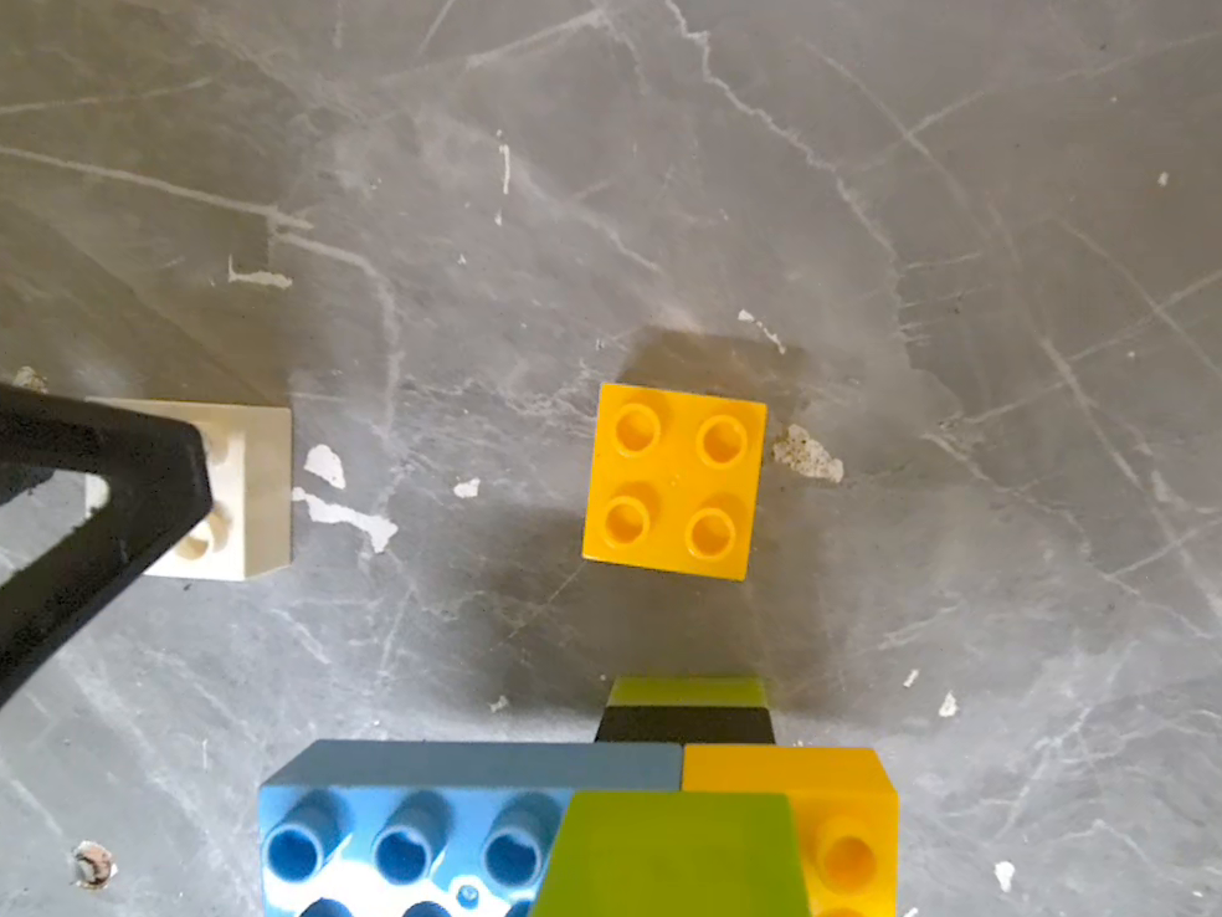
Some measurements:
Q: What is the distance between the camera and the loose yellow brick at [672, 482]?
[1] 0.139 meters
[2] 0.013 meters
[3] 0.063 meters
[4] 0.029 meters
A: [1]
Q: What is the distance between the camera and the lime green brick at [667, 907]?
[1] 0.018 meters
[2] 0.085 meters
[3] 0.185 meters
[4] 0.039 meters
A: [2]
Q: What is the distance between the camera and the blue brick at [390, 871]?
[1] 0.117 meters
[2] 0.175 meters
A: [1]
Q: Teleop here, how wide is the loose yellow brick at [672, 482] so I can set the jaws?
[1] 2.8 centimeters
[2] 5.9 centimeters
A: [1]
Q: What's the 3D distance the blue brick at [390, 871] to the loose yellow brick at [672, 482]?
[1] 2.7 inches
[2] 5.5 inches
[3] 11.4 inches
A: [1]
